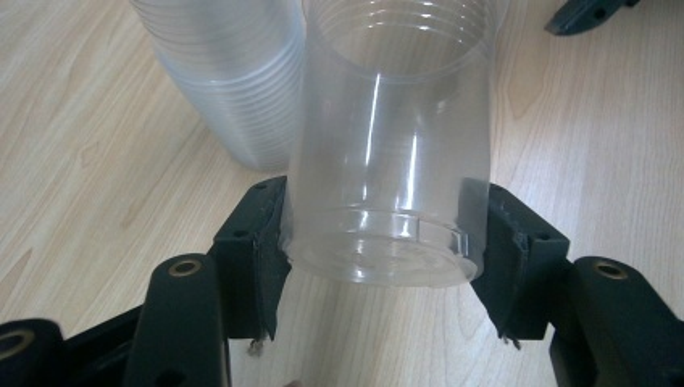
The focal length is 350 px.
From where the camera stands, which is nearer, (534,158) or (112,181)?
(534,158)

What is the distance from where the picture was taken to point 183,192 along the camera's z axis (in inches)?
9.35

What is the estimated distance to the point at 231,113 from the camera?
17.3 centimetres

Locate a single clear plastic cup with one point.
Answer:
(391, 162)

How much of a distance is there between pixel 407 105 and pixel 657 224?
214 mm

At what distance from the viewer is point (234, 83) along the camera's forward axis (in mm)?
155

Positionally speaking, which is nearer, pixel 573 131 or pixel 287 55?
pixel 287 55

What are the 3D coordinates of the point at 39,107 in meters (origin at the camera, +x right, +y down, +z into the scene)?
(-0.240, -0.069, 0.276)

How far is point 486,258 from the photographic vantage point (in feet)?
0.30

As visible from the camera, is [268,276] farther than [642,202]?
No

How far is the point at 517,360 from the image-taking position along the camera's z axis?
18.4cm

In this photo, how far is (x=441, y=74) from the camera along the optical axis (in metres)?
0.08

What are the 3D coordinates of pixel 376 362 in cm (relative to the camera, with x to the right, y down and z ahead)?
(1.9, 9.1, 19.0)

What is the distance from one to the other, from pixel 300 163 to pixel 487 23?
0.198ft

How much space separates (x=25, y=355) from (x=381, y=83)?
80 millimetres

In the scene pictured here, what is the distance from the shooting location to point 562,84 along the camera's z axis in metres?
0.24

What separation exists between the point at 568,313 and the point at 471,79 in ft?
0.18

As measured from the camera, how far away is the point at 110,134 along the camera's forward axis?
26.0cm
